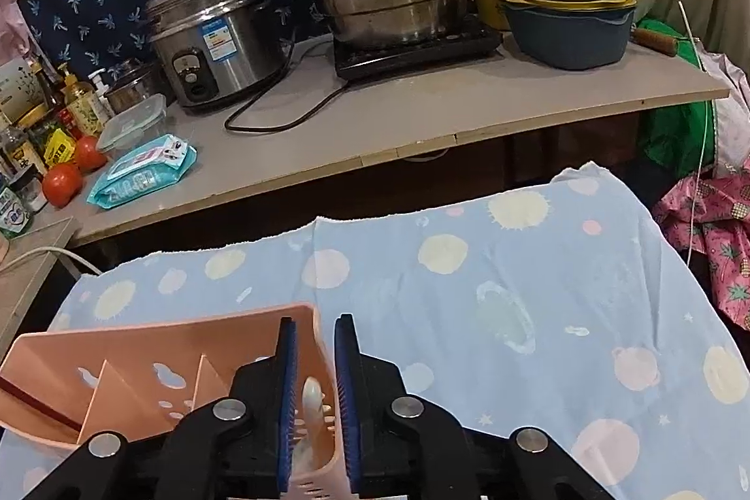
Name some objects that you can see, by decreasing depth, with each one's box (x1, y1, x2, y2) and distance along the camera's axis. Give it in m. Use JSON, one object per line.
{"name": "red tomato", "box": [73, 135, 108, 173], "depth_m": 0.742}
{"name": "red tomato", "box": [42, 162, 83, 208], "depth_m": 0.667}
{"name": "clear plastic container", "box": [97, 94, 167, 159], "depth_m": 0.666}
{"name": "blue wet wipes pack", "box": [87, 134, 197, 209], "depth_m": 0.566}
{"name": "black induction cooker", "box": [334, 16, 502, 83], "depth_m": 0.562}

